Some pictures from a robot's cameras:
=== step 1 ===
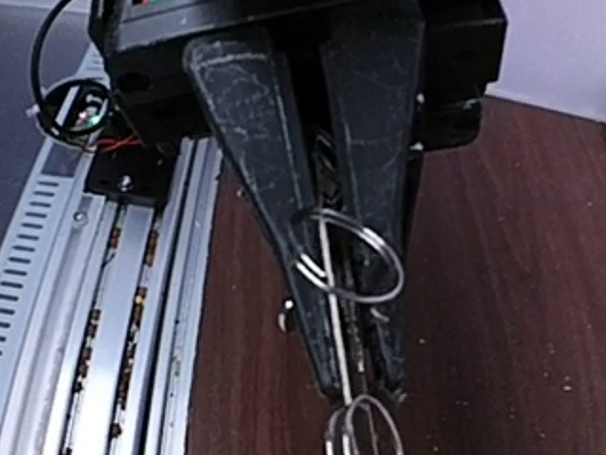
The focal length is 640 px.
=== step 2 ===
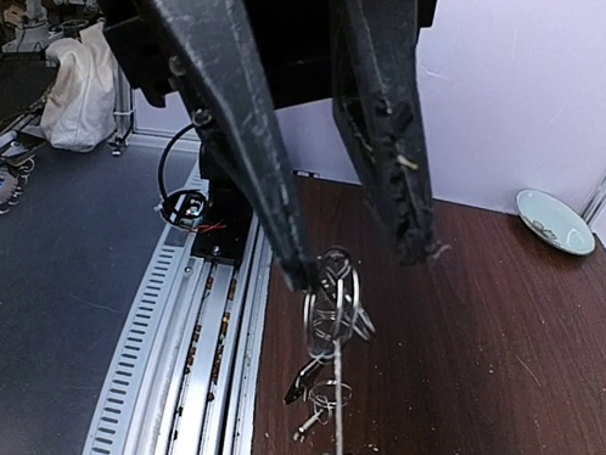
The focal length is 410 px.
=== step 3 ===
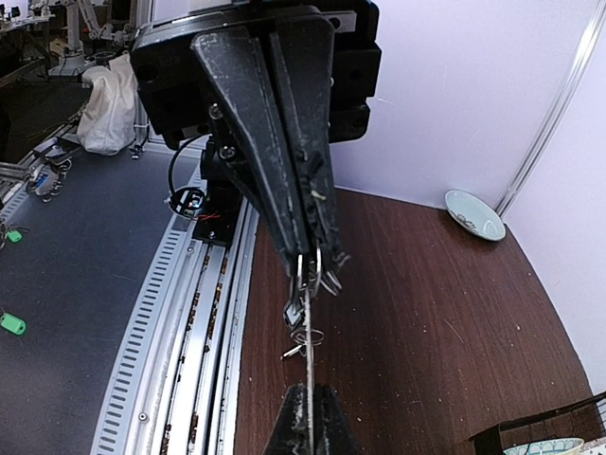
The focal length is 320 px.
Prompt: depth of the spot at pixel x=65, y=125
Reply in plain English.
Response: Along the camera's viewing axis, the spot at pixel x=65, y=125 is 69.0 centimetres out.

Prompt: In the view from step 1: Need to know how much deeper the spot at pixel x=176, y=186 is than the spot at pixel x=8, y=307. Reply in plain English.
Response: The extra depth of the spot at pixel x=176, y=186 over the spot at pixel x=8, y=307 is 10.5 centimetres.

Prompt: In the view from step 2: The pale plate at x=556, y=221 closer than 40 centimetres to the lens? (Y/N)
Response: N

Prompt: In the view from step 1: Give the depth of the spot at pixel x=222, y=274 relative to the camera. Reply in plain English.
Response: The spot at pixel x=222, y=274 appears at a camera distance of 47.8 centimetres.

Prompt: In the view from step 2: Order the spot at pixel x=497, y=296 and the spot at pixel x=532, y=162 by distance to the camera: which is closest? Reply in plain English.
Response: Of the two, the spot at pixel x=497, y=296 and the spot at pixel x=532, y=162, the one nearest the camera is the spot at pixel x=497, y=296.

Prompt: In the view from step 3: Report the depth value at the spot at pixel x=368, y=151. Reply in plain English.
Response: The spot at pixel x=368, y=151 appears at a camera distance of 76.4 centimetres.

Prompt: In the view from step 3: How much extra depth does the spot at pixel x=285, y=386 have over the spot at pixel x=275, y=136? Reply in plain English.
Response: Along the optical axis, the spot at pixel x=285, y=386 is offset behind the spot at pixel x=275, y=136 by 28.9 centimetres.

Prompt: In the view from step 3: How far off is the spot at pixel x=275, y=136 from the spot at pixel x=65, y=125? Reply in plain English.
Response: Measured point to point, the spot at pixel x=65, y=125 and the spot at pixel x=275, y=136 are 93.4 centimetres apart.

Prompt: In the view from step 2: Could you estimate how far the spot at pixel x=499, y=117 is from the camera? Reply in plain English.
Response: Along the camera's viewing axis, the spot at pixel x=499, y=117 is 70.3 centimetres out.

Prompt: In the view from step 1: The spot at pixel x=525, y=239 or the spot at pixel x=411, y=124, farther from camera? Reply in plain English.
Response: From the camera's viewpoint, the farther of the spot at pixel x=525, y=239 and the spot at pixel x=411, y=124 is the spot at pixel x=525, y=239.

